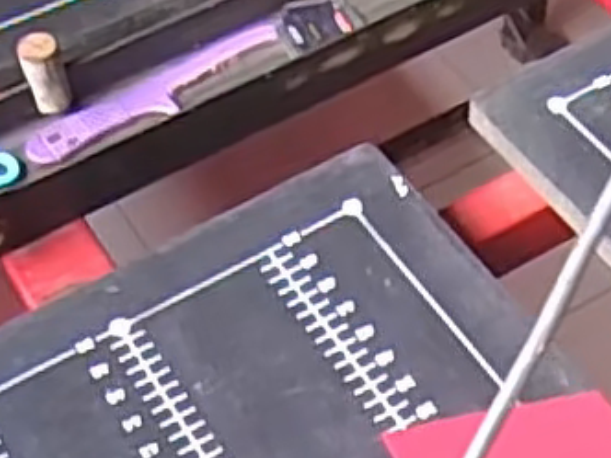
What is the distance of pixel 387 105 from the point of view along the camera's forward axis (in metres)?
2.211

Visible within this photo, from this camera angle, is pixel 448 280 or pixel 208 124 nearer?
pixel 448 280

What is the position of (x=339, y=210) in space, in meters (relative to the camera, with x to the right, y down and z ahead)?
(0.021, -0.011, 0.726)

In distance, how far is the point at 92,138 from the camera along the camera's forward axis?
769 mm

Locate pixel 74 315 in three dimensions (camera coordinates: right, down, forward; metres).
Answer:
(-0.135, 0.051, 0.685)

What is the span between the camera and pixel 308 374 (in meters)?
0.652

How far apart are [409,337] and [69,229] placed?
23.3 cm

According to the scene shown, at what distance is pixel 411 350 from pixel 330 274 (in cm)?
7.0

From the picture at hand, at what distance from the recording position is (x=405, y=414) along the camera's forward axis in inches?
25.09

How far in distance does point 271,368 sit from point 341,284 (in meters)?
0.071

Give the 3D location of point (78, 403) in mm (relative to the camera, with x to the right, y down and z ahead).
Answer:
(-126, 97, 646)

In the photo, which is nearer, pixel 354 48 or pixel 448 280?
pixel 448 280

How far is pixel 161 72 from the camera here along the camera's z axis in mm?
801

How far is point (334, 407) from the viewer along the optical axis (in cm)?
64.1

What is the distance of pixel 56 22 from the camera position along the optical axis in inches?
33.78

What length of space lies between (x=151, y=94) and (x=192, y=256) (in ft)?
0.458

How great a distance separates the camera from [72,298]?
2.261 ft

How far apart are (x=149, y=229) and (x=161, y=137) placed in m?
1.153

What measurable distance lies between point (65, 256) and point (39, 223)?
0.028 metres

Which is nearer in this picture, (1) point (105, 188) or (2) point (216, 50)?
(1) point (105, 188)

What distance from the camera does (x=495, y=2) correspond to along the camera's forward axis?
33.10 inches
